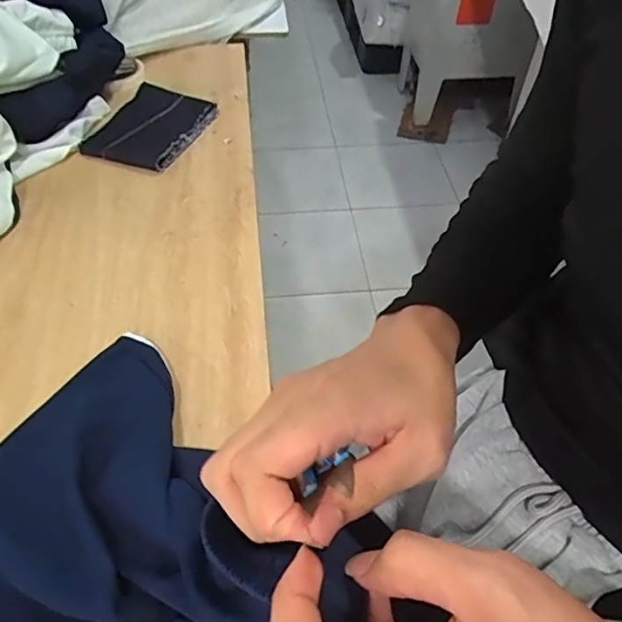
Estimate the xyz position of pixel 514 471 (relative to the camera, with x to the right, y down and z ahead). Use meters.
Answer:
(0.141, 0.111, 0.371)

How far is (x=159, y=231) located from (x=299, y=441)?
49.7cm

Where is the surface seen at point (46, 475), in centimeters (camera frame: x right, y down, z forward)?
(-21.7, 13.6, 44.2)

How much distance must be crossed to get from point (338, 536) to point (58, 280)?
500mm

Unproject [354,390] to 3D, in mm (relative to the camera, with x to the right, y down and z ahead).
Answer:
(20, 36, 243)

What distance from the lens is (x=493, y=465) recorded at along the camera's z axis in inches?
15.00

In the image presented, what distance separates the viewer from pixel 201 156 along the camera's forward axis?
2.528 feet

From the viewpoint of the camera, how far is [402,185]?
2.10m

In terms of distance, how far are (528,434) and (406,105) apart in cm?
228.6

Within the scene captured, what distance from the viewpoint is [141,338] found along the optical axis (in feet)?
1.78

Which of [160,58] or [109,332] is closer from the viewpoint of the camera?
[109,332]

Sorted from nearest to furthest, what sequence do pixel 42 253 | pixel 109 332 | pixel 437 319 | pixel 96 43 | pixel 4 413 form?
pixel 437 319 → pixel 4 413 → pixel 109 332 → pixel 42 253 → pixel 96 43

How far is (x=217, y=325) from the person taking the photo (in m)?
0.57

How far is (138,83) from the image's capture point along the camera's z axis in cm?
88.8

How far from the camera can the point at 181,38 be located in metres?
0.96

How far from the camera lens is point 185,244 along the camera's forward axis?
2.140ft

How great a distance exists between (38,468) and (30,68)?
0.53 m

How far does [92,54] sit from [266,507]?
2.580 feet

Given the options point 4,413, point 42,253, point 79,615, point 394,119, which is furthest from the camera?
point 394,119

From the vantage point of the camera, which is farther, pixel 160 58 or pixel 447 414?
pixel 160 58

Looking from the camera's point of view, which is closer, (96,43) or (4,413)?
(4,413)

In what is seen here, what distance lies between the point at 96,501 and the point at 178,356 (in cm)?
16.0

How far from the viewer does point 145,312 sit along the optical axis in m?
0.58
